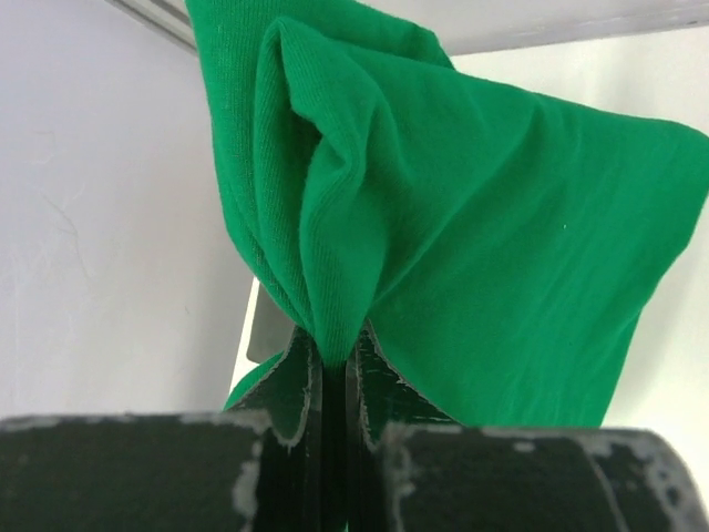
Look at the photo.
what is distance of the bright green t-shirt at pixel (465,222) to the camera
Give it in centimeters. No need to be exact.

17

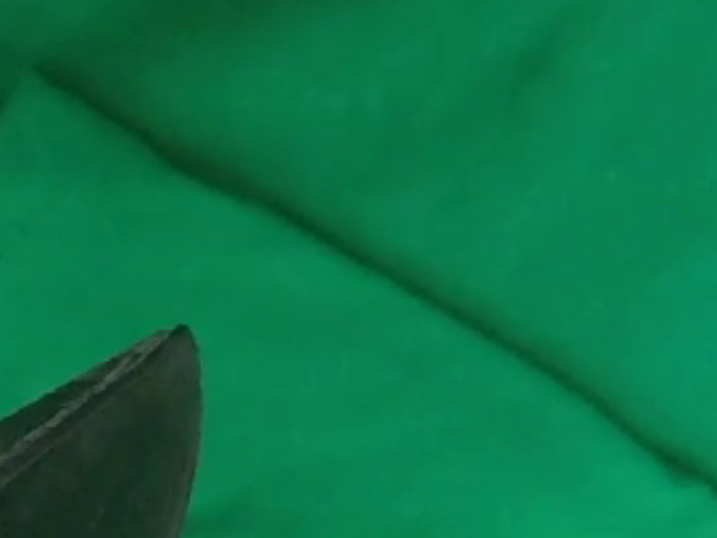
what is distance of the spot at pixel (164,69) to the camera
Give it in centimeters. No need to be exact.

19

